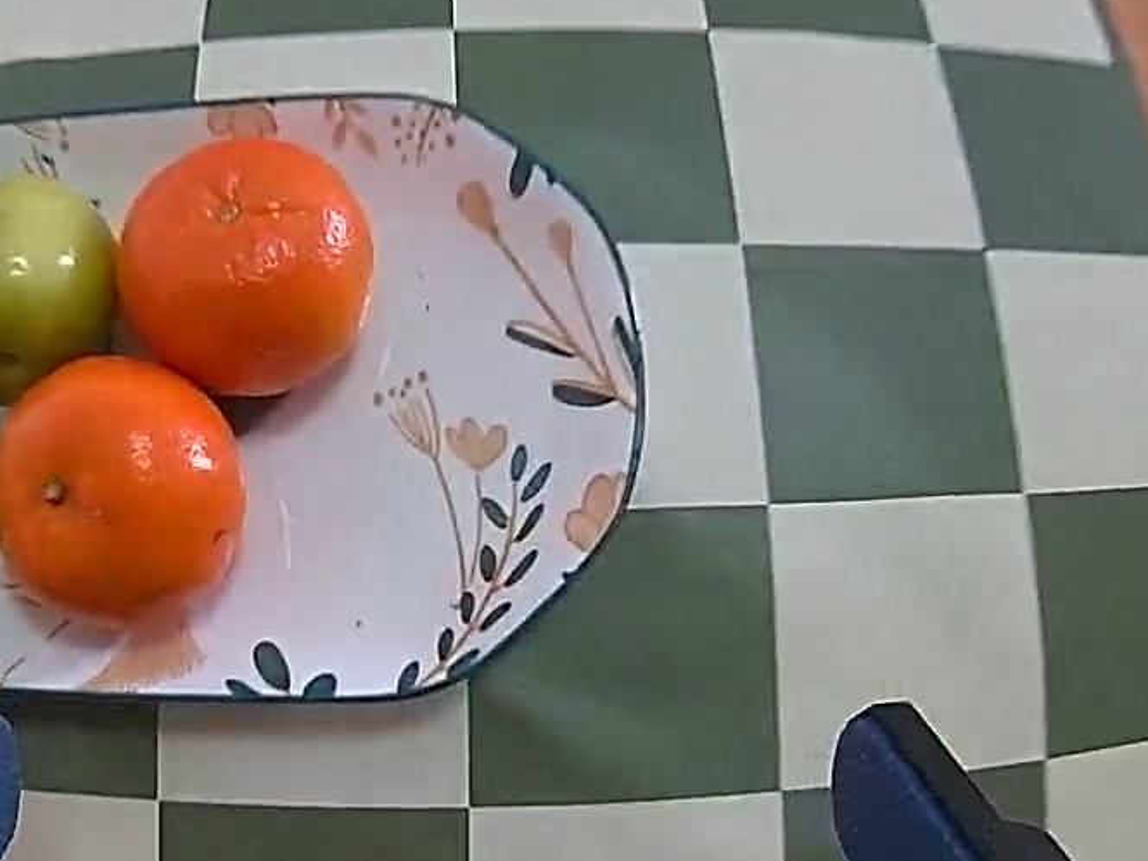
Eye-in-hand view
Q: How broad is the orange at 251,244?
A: 6.1 centimetres, roughly.
